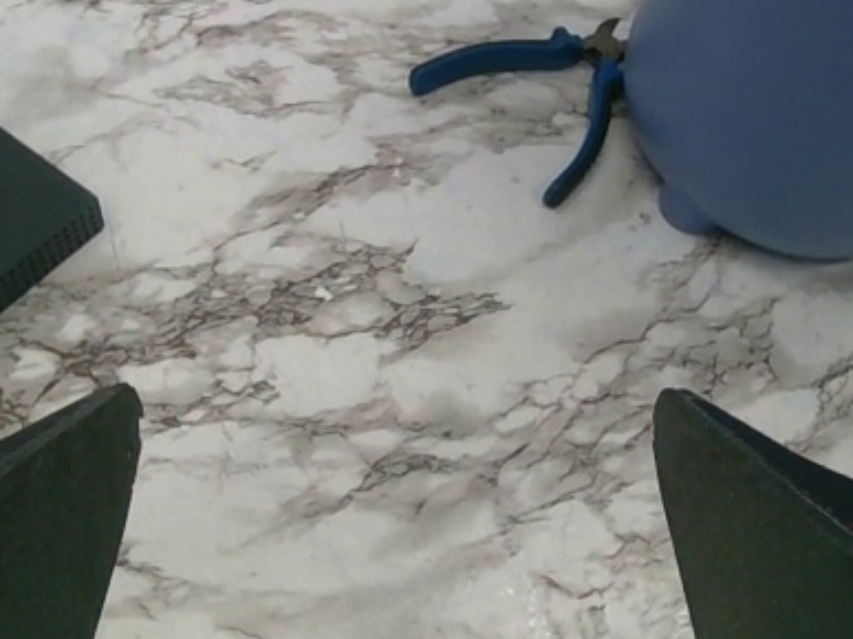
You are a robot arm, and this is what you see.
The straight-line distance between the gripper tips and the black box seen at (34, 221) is 291 millimeters.
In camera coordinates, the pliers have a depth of 514 millimeters.
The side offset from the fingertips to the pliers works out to 83 millimeters right.
